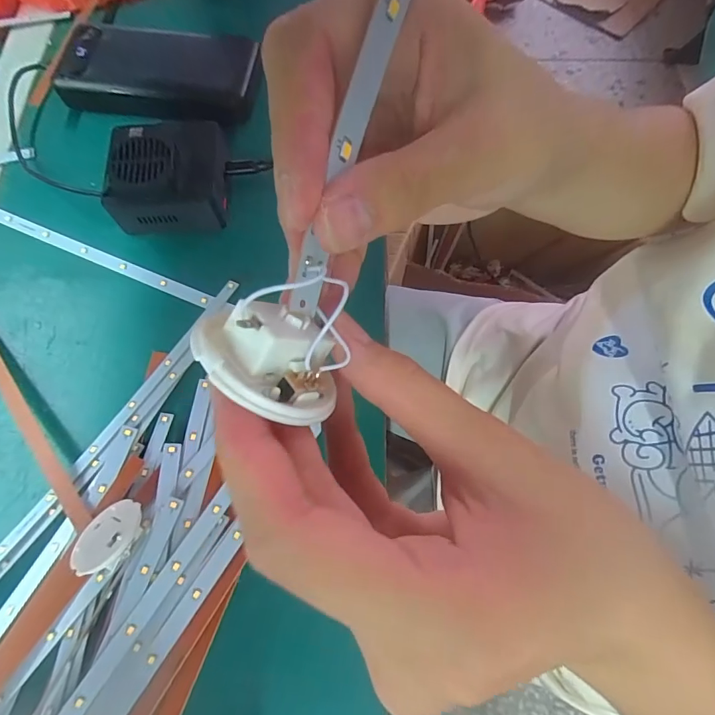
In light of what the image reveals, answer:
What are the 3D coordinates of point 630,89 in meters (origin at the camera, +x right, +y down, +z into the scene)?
(0.823, -0.809, 1.307)

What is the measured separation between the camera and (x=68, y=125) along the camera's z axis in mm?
345

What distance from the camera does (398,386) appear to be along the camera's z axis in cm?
11.0

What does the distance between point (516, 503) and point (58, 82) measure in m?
0.435

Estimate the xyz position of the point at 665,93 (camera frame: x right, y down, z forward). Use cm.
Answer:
(92.0, -78.9, 129.4)

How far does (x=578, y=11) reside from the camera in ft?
4.469

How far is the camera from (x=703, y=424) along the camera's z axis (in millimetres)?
219

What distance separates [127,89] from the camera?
1.095ft

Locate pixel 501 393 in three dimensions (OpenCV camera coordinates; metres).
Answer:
(0.126, 0.032, 0.380)

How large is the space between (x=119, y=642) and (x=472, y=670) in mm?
213

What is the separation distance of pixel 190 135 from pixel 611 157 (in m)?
0.274

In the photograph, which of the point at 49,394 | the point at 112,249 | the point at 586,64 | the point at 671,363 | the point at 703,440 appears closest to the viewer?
the point at 703,440

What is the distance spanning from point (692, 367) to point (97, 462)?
0.338m

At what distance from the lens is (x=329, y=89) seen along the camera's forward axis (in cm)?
9.7

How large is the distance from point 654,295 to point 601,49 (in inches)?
60.40

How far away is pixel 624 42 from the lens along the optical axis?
1.341m

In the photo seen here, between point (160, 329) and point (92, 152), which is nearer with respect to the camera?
point (160, 329)

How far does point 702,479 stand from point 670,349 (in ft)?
0.231

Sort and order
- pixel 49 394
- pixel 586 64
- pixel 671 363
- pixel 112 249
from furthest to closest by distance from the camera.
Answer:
pixel 586 64 > pixel 112 249 > pixel 49 394 > pixel 671 363

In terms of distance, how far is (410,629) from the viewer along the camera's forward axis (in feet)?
0.254

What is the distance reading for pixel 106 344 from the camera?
293 mm

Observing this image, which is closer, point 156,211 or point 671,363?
point 671,363
